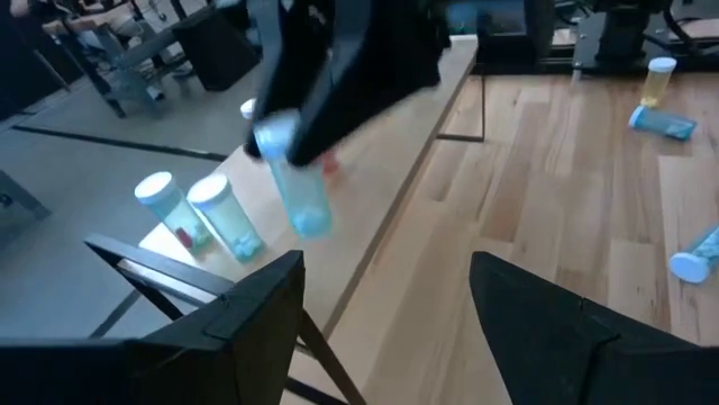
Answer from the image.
the pale blue bottle at (300, 183) vs the white cap at (688, 264) closer to fingers = the pale blue bottle
